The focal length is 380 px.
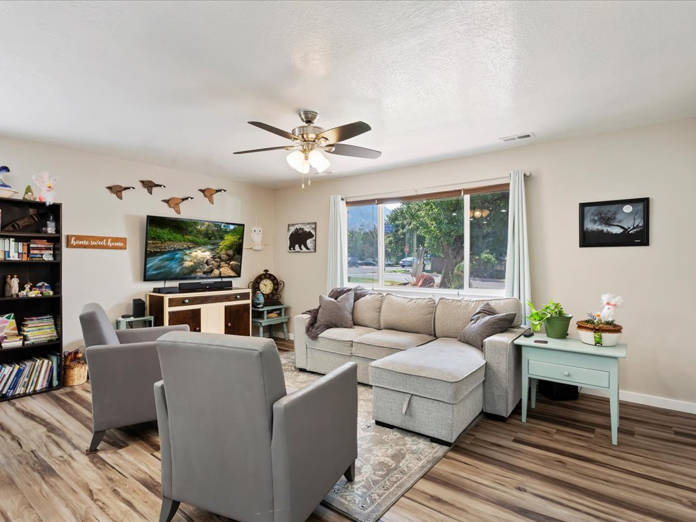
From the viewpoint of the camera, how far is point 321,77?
2497 mm

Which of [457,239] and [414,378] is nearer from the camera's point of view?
[414,378]

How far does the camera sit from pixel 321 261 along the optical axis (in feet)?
18.8

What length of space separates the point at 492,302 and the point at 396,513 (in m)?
2.25

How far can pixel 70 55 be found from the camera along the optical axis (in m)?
2.25

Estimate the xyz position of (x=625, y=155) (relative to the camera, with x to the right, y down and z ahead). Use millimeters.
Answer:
(2534, -962, 3388)

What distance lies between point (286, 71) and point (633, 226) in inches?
127

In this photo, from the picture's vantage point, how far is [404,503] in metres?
2.04

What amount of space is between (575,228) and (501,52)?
2.20 metres

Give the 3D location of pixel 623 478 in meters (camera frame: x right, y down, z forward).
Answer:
(1.65, 1.30, 2.21)

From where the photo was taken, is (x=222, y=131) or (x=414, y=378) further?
(x=222, y=131)

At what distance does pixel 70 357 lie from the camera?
4039 mm

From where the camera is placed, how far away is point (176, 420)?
1.81 meters

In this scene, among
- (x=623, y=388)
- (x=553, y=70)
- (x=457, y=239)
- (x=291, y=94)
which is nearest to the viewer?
(x=553, y=70)

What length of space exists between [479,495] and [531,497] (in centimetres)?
28

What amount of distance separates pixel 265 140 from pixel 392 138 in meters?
1.27

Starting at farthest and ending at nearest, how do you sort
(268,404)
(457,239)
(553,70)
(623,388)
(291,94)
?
(457,239), (623,388), (291,94), (553,70), (268,404)

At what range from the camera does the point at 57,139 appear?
152 inches

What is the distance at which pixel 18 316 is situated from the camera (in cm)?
395

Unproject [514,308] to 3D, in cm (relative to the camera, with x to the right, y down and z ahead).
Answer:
(157, 44, 352)

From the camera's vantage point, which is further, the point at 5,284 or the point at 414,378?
the point at 5,284

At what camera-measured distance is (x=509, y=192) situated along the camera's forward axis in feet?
13.0

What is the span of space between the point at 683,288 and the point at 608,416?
126 centimetres
